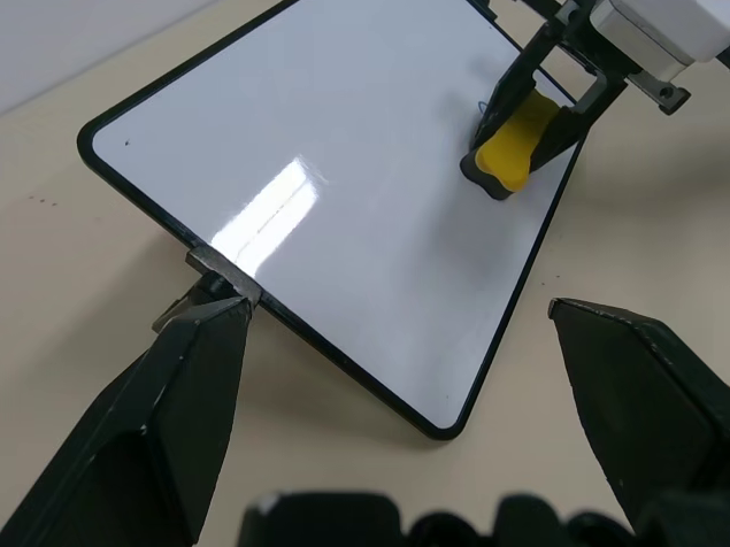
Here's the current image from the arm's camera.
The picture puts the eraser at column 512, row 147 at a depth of 24.8 cm.
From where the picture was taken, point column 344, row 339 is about 18.9 cm away.
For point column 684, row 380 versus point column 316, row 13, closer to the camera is point column 684, row 380.
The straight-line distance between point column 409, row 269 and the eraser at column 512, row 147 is 9.5 cm.
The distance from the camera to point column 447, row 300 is 22.0 cm.
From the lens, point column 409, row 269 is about 21.7 cm away.
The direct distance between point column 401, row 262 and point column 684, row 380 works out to 15.6 cm.
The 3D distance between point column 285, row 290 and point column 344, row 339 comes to 3.2 cm.
